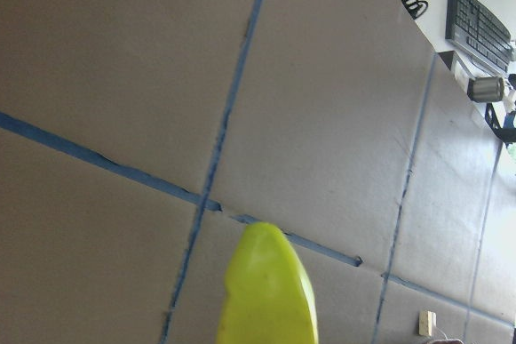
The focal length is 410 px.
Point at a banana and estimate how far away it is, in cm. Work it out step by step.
Location: (268, 337)
Opposite edges: (223, 307), (314, 307)
Size in the image = 314 - 223 = 91 px
Actual size ≈ 2.7 cm
Depth = focal length · actual size / size in the image = 410 · 2.7 / 91 = 12.2 cm
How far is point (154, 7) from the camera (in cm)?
39.0
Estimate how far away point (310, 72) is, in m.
0.559
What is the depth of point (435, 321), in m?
0.836
